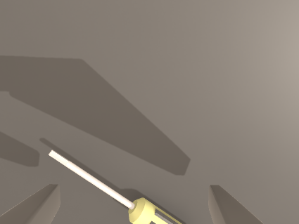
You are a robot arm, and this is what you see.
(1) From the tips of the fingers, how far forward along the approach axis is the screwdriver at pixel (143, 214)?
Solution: 0.8 centimetres
